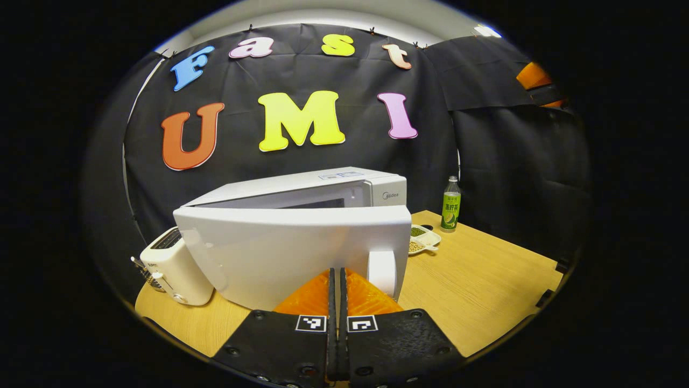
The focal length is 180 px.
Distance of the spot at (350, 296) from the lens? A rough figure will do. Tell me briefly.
From the lens, the spot at (350, 296) is about 4 in away.

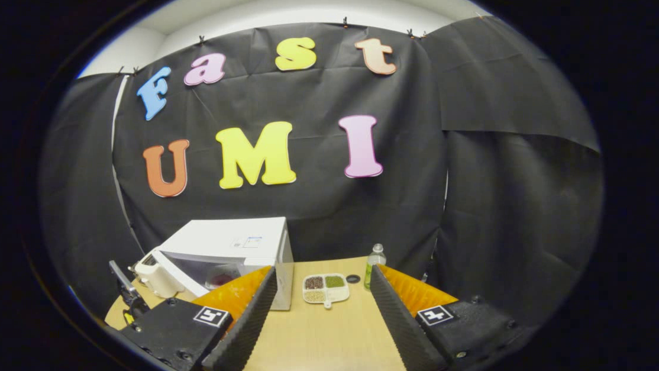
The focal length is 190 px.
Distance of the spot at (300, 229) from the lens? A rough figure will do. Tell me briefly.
From the lens, the spot at (300, 229) is about 34 in away.

